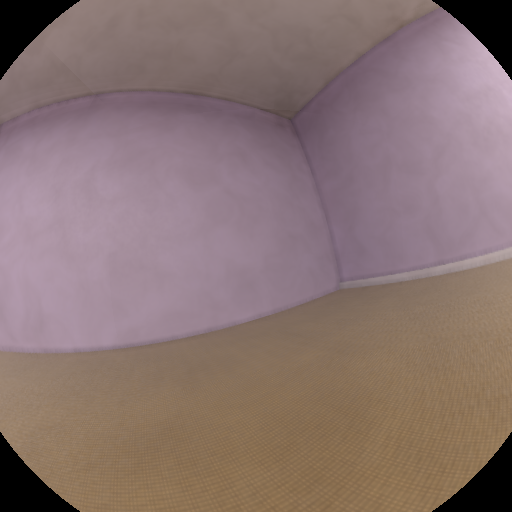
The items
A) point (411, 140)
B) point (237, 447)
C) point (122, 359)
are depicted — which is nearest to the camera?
point (237, 447)

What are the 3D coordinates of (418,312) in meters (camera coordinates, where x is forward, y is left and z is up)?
(0.626, -0.776, -0.270)

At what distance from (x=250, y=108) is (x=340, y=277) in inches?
101.14

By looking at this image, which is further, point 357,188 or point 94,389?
point 357,188

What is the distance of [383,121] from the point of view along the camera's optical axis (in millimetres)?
1268

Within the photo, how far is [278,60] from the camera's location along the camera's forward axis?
130.4 cm

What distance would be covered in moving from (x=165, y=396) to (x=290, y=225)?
176.3 centimetres

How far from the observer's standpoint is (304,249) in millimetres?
1913

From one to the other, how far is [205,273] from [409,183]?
1990 millimetres

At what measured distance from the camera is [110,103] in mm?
1099

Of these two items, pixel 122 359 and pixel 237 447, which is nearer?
pixel 237 447

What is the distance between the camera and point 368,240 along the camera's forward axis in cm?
174.3

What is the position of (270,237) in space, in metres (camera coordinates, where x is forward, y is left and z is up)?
(1.727, -0.135, 0.172)

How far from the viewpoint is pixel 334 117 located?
1.77 meters

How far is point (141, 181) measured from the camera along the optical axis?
123.0 cm

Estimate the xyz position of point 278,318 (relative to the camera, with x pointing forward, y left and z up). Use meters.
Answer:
(1.366, -0.171, -0.476)

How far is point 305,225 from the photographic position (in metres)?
2.00

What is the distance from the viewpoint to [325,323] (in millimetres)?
969

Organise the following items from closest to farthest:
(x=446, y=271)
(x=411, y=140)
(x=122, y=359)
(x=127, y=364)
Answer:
(x=127, y=364), (x=122, y=359), (x=446, y=271), (x=411, y=140)

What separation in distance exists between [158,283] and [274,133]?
89.20 inches

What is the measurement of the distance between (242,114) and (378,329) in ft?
8.54

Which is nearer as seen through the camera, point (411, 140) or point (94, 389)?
point (94, 389)

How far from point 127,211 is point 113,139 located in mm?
810
